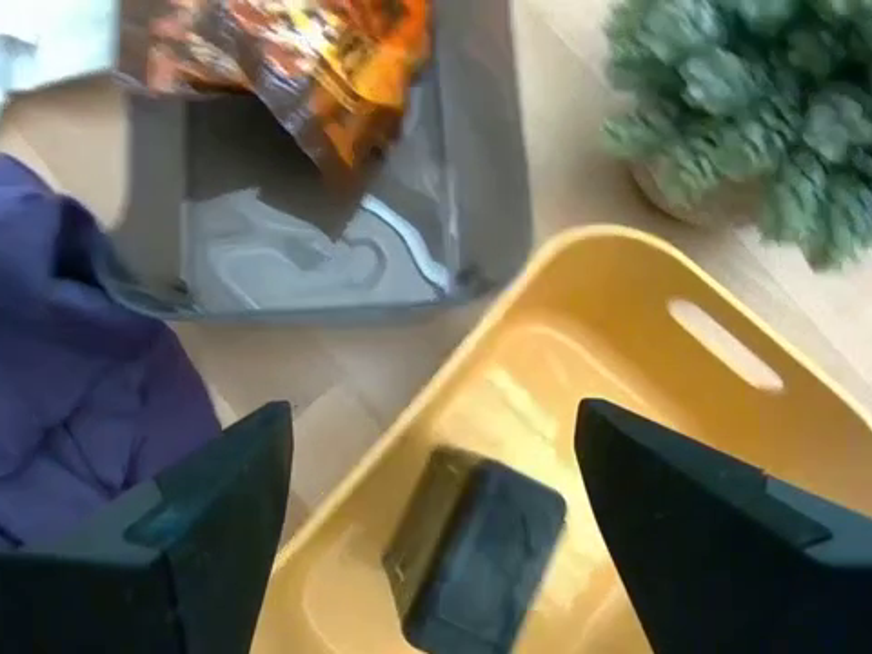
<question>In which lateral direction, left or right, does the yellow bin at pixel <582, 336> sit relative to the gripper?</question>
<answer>right</answer>
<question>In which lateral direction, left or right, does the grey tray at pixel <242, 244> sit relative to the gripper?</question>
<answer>left</answer>
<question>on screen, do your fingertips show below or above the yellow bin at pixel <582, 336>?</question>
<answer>below</answer>
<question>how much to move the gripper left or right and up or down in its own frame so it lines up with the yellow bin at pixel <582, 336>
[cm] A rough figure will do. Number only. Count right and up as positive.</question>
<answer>8, -4</answer>
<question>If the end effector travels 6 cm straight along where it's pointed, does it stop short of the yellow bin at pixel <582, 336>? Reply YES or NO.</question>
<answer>YES</answer>
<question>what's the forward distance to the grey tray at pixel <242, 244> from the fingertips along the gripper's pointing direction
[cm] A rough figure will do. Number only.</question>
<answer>17</answer>
